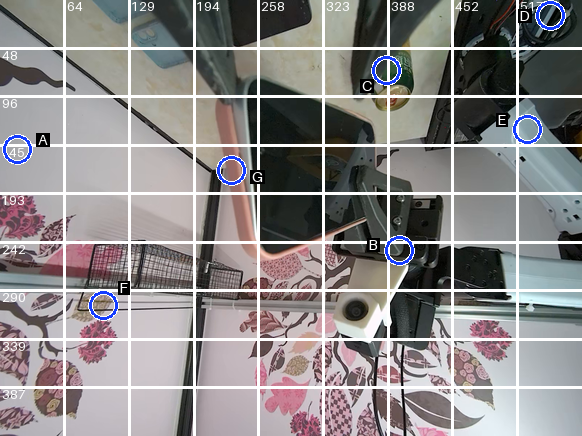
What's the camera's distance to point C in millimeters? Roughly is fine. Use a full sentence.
Point C is at a depth of 383 millimeters.
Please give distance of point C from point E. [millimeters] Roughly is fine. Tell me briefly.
Straight-line distance, point C to point E: 216 millimeters.
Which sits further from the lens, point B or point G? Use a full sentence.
Between point G and point B, the one lying at greater depth is point B.
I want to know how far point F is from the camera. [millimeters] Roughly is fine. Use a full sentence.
The estimated depth of point F from the camera is 570 millimeters.
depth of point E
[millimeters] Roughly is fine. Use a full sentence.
Point E appears at a camera distance of 350 millimeters.
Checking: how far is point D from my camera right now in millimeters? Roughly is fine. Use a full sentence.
The camera's distance to point D comes out to 383 millimeters.
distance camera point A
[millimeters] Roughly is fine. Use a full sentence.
Point A has a depth from the camera of 468 millimeters.
